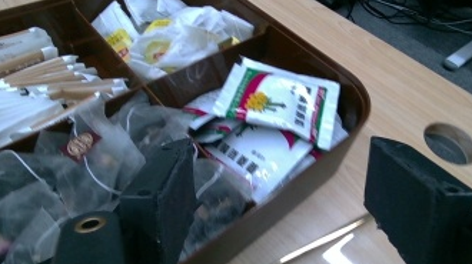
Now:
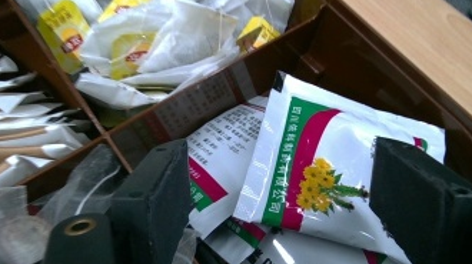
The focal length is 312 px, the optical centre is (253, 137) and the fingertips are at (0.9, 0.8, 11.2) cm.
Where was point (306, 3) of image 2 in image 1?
[260, 27]
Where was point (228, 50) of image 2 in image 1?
[211, 47]
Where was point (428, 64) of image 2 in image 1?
[353, 67]
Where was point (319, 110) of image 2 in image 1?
[262, 73]
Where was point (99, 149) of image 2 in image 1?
[140, 91]
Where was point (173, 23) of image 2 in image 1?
[181, 37]
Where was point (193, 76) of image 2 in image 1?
[191, 61]
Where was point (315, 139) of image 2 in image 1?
[257, 83]
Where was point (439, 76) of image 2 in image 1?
[359, 73]
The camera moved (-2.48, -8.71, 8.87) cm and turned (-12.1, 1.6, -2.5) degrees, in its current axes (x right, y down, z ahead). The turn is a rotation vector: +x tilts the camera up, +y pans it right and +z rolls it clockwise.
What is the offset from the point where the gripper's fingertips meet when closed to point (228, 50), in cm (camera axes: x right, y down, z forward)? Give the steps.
In image 1: (211, 47)
Lens distortion: small
With the camera's turn undone = (211, 47) rotated by (12.1, -1.6, 2.5) degrees = (204, -33)
Parallax in y = -33 − 50 = -83 px
Pixels from centre = -33 − 137 = -170 px
Depth = (focal length × move down − pixels from centre × move ahead) ÷ parallax = (312 × (-8.71) − (-170) × 8.87) ÷ (-83) = (-2717.52 − (-1507.9)) ÷ (-83) = -1209.62 ÷ (-83) = 14.6 cm
Right of the camera = (x − centre x) × depth ÷ focal length = (228 − 253) × 14.6 ÷ 312 = -1.2 cm
Down from the camera = (y − centre y) × depth ÷ focal length = (50 − 137) × 14.6 ÷ 312 = -4.1 cm
From the fingertips = (right, down, depth) − fingertips = (-1.2, -4.1, 14.6) − (0.9, 0.8, 11.2) = (-2.1, -4.9, 3.4) cm
Would closing now pinch that exact spot? no
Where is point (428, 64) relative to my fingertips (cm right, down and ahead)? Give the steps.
In image 1: (353, 67)
Lens distortion: small
With the camera's turn undone = (353, 67) rotated by (12.1, -1.6, 2.5) degrees = (355, -1)
Parallax in x = 355 − 428 = -73 px
Pixels from centre = 355 − 253 = 102 px
Depth = (focal length × move right − pixels from centre × move ahead) ÷ parallax = (312 × (-2.48) − 102 × 8.87) ÷ (-73) = (-773.76 − 904.74) ÷ (-73) = -1678.5 ÷ (-73) = 23.0 cm
Right of the camera ≈ 13.1 cm
Down from the camera ≈ -5.5 cm
From the fingertips = (right, down, depth) − fingertips = (13.1, -5.5, 23.0) − (0.9, 0.8, 11.2) = (12.2, -6.3, 11.8) cm
Would closing now pinch that exact spot? no
